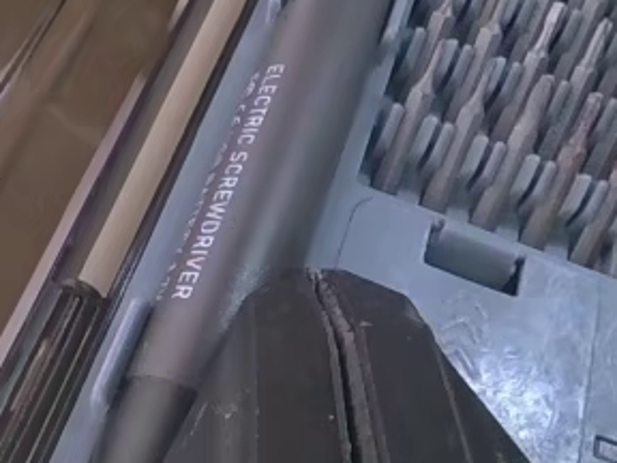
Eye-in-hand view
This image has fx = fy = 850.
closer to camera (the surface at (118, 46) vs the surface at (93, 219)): surface at (93, 219)
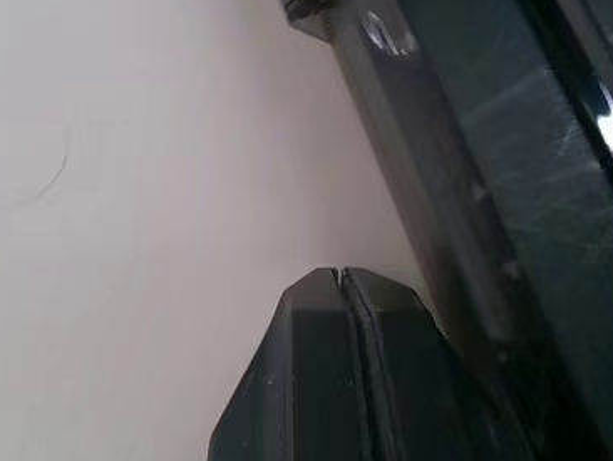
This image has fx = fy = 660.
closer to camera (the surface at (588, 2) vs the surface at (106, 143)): surface at (588, 2)
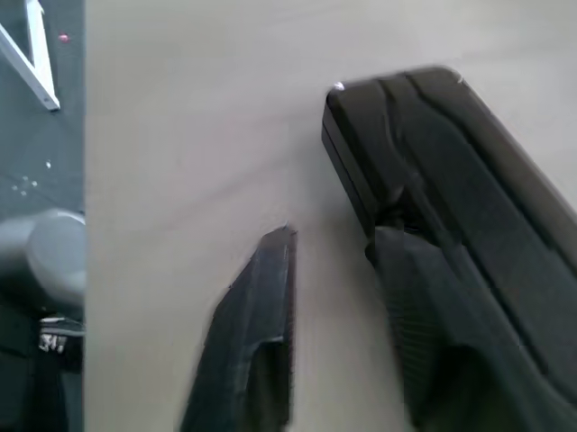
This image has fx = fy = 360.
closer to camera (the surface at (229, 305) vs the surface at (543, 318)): surface at (229, 305)
